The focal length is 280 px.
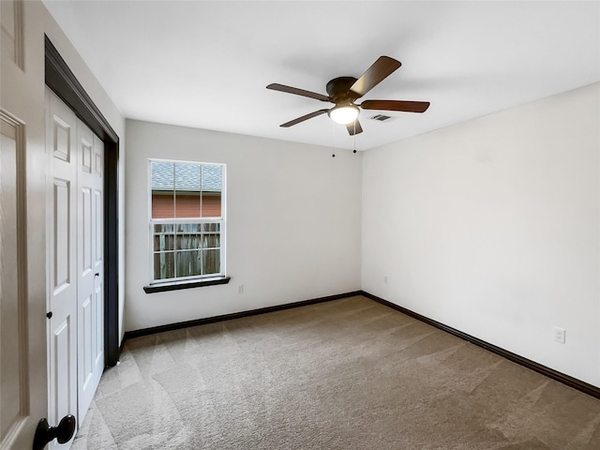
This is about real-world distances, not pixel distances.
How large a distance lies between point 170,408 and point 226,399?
41cm

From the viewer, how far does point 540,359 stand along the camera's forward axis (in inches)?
103

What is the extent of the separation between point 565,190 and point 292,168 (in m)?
2.99

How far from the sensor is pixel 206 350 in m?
2.97

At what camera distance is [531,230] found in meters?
2.68

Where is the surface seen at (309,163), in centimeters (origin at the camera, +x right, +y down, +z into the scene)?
(15, -93, 428)

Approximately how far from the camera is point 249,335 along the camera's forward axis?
3.33 metres

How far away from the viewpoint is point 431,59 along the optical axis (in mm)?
1923

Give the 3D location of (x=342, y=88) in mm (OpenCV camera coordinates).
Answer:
(326, -1041, 2154)

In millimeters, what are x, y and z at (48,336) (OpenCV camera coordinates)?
(-1271, 561, 1425)

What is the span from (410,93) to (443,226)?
1763 millimetres

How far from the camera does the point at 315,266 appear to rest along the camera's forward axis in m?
4.41

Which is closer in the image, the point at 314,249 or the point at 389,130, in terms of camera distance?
the point at 389,130

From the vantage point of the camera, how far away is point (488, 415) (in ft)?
6.72

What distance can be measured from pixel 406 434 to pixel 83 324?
2.34 meters

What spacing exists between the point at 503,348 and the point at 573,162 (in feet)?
6.18

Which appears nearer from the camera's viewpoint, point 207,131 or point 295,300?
point 207,131

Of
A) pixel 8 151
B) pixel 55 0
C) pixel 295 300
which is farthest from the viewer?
pixel 295 300

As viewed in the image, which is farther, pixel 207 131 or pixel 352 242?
pixel 352 242

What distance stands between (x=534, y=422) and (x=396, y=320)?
183cm

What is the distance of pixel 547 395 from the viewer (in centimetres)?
229

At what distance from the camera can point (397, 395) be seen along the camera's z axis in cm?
228

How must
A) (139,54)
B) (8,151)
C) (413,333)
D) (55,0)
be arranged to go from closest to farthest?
(8,151) < (55,0) < (139,54) < (413,333)
